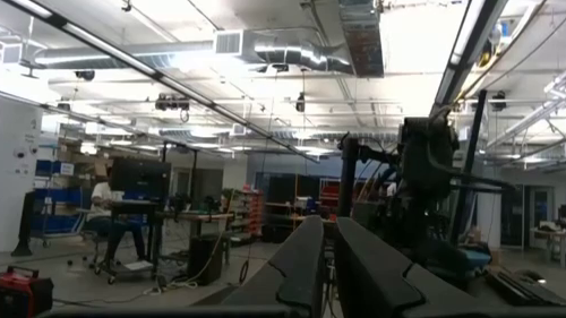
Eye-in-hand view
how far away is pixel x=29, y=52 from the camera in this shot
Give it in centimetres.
486.4
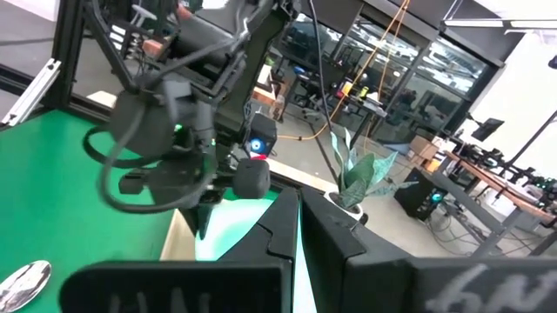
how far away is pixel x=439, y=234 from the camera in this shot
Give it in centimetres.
290.4
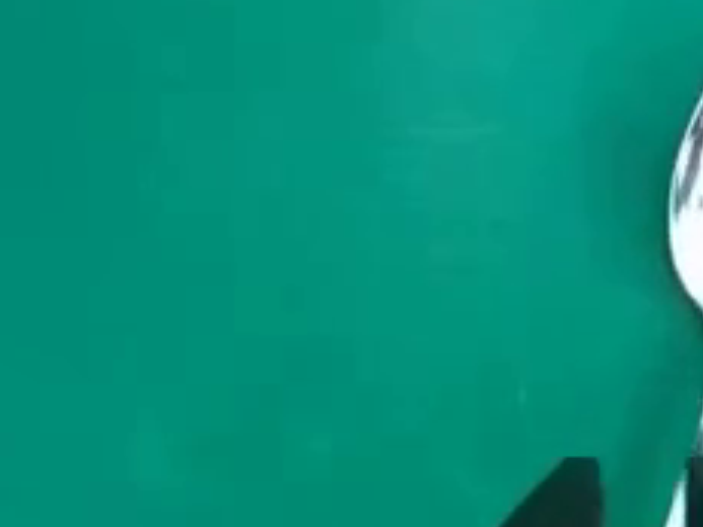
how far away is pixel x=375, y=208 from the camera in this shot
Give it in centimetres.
15.6
